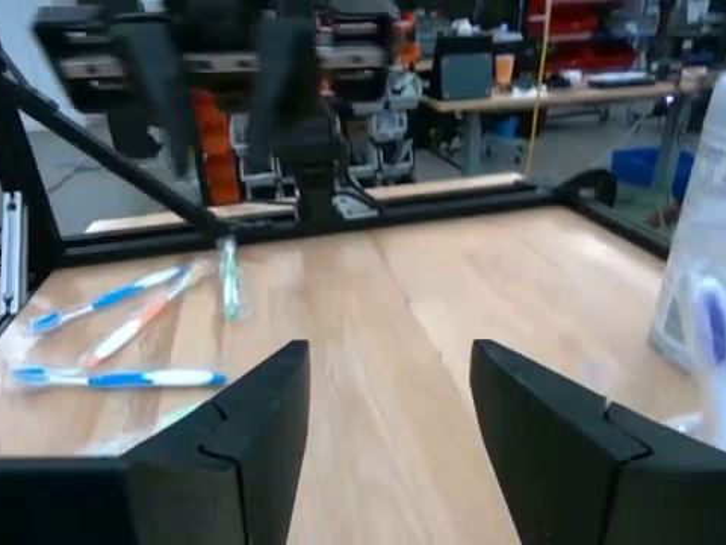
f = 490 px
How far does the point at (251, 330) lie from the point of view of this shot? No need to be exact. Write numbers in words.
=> four hundred seventy-four millimetres
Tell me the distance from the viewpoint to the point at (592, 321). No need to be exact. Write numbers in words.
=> four hundred sixty-four millimetres
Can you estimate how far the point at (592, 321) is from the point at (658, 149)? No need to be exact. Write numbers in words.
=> two thousand nine hundred eighty-four millimetres
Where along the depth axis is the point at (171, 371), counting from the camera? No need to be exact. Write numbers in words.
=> four hundred eleven millimetres
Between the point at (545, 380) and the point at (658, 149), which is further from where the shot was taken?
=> the point at (658, 149)
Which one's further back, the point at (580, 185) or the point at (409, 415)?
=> the point at (580, 185)
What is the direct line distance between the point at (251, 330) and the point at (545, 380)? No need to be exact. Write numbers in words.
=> four hundred sixteen millimetres
